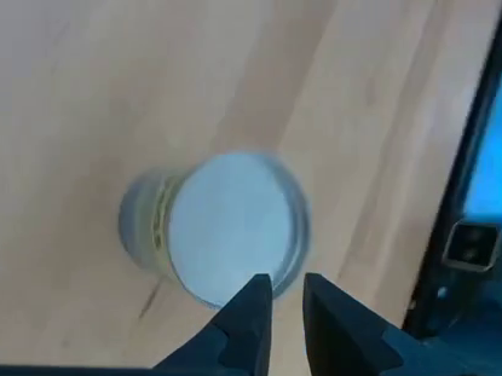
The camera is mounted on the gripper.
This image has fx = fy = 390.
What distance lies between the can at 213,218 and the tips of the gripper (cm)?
5.9
